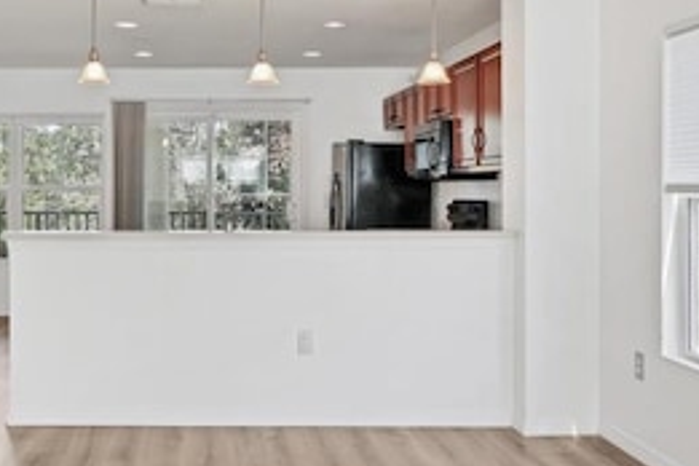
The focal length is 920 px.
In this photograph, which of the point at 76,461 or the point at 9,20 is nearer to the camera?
the point at 76,461

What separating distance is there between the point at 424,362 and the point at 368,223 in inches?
117

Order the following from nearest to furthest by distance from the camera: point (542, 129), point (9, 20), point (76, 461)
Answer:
1. point (76, 461)
2. point (542, 129)
3. point (9, 20)

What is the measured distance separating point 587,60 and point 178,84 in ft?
15.2

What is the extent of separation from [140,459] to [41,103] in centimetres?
518

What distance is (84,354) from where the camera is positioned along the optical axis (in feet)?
16.1

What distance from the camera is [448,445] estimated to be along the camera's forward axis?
15.8 feet

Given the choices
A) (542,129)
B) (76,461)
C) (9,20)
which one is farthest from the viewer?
(9,20)

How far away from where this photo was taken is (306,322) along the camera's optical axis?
200 inches

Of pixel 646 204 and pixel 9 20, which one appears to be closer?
pixel 646 204

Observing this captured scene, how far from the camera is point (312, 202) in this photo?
8.83 m

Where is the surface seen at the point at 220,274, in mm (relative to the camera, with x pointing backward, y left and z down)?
(-5012, 716, 228)

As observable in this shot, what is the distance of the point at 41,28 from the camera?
6269mm

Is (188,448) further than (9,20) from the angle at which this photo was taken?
No

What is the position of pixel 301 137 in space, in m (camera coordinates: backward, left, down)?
(-8.85, 0.49, -0.92)

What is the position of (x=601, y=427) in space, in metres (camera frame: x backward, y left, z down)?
(-5.07, -1.26, 1.00)

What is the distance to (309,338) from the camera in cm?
509

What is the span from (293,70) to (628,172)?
15.0 ft

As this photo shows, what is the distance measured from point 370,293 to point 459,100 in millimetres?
1978

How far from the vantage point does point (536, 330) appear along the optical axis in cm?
505

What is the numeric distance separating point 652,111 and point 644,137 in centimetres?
14

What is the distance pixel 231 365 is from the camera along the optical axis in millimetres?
5038

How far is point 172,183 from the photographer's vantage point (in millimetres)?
8738
